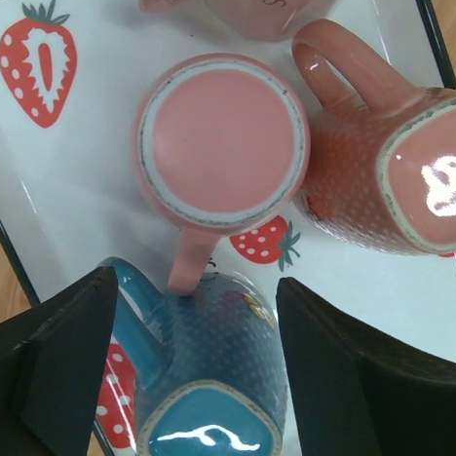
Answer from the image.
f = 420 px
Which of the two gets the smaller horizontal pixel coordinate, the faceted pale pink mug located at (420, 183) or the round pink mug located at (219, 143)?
the round pink mug

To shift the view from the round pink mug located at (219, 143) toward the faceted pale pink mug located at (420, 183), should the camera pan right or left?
right

